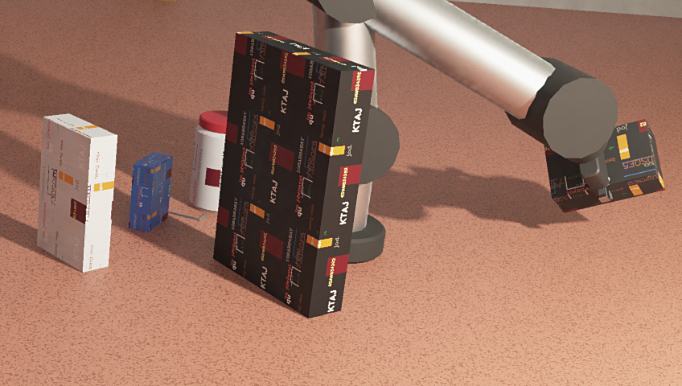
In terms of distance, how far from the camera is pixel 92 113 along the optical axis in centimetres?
199.1

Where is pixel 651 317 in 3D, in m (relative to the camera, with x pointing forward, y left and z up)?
(1.428, -0.398, -0.159)

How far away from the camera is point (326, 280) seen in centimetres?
128.7

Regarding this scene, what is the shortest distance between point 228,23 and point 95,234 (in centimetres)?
175.7

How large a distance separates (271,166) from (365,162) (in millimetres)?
168

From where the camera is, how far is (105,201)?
1321 millimetres

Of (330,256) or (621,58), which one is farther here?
(621,58)

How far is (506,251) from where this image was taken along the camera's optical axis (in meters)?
1.591

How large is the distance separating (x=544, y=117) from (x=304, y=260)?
33.9cm

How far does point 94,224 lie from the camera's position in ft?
4.328

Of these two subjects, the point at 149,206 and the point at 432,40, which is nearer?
the point at 432,40

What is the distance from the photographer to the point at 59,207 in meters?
1.342

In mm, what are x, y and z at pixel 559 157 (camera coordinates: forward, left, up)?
(1617, -317, 52)

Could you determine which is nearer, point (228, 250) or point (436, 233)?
point (228, 250)

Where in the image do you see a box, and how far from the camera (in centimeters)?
(292, 169), 127.9 centimeters

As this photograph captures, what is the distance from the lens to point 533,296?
1443 millimetres

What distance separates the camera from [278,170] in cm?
129.8

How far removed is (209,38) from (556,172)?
1.383 m
